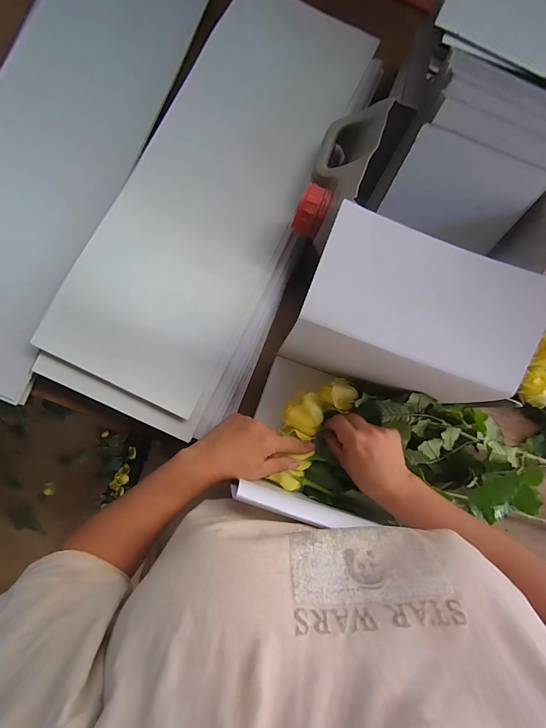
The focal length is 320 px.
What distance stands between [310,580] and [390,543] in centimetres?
7.7

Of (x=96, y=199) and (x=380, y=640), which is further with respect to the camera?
(x=96, y=199)

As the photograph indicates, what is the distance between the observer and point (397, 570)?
0.748ft

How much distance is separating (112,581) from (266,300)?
13.40 inches

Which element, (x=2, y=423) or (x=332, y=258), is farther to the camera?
(x=2, y=423)

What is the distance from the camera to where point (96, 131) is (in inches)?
20.12

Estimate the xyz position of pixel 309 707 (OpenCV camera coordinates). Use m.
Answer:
(0.017, 0.170, 0.151)

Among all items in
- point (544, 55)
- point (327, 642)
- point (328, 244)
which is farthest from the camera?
point (544, 55)

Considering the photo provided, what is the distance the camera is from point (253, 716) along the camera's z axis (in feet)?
0.47

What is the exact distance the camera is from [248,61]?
1.452 feet

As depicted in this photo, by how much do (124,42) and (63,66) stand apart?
10.2 cm

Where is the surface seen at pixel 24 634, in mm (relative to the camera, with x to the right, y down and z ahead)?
(-172, 188, 202)

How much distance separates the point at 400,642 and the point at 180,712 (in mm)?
126

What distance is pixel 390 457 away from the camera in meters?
0.35

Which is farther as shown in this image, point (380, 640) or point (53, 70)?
point (53, 70)

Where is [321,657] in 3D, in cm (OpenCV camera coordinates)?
(2.6, 16.4, 17.2)

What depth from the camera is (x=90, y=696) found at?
0.527 feet

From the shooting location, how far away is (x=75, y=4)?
1.454ft

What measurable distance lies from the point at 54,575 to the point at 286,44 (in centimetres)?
66.9

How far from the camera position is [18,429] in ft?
3.82

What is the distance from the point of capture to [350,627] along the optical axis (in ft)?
0.62

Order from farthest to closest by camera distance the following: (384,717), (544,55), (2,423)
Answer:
(2,423) > (544,55) > (384,717)

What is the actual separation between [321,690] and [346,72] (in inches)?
25.68
